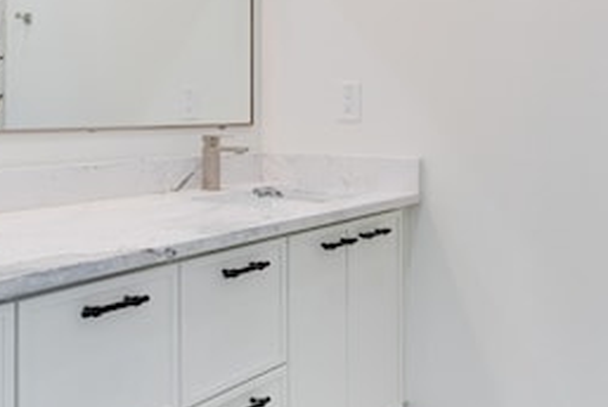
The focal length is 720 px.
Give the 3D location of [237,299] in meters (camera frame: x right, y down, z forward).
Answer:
(-0.15, 0.20, 1.56)

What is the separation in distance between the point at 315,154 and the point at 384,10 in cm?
50

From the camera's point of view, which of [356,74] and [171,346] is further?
[356,74]

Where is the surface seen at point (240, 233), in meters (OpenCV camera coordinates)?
(-0.14, 0.06, 1.52)

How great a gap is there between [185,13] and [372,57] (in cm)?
59

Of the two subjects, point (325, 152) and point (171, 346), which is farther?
point (325, 152)

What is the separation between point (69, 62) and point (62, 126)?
0.57 ft

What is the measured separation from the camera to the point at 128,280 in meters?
1.29

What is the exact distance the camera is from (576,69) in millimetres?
1989

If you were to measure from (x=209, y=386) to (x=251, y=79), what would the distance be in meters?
1.22

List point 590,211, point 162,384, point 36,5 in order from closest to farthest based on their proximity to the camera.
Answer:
point 162,384 < point 36,5 < point 590,211

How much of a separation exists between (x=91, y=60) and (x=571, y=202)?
1.31 m

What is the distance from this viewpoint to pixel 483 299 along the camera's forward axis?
86.3 inches

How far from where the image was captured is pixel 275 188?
235 centimetres

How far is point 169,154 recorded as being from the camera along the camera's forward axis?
2.15m

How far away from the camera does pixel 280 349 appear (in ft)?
5.64

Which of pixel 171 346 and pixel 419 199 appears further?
pixel 419 199

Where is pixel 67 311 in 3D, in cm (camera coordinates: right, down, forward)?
(-39, 18, 117)

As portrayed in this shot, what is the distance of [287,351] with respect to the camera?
1.75 m

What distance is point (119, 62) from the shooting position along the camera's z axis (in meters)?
1.97

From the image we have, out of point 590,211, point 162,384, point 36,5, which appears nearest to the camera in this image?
point 162,384

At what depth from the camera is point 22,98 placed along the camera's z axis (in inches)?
66.4

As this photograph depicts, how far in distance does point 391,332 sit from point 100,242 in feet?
3.67
